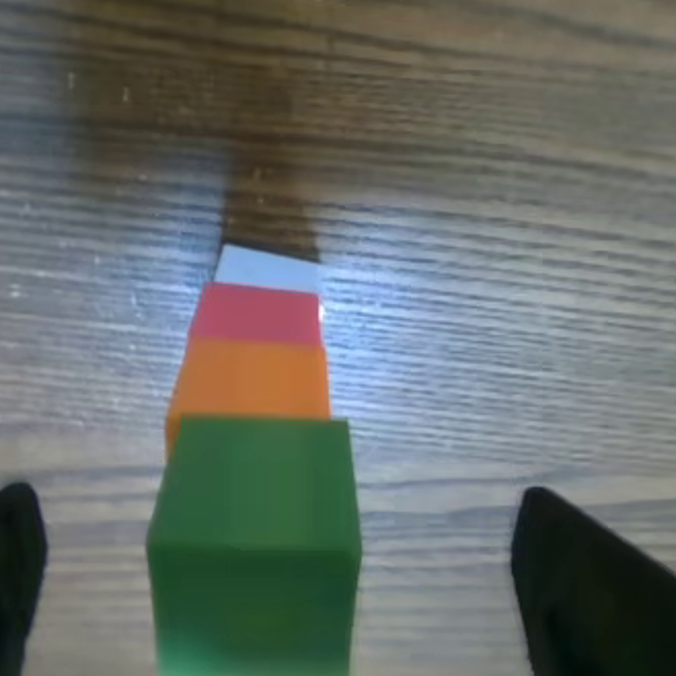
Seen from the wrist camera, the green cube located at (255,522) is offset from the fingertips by 0.3 centimetres left.
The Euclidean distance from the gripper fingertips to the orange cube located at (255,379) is 2.7 centimetres.
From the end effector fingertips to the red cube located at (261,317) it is 4.8 centimetres.
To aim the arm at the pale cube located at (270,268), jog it 0.3 centimetres left and 0.4 centimetres up.
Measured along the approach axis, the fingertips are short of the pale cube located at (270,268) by 8.1 centimetres.
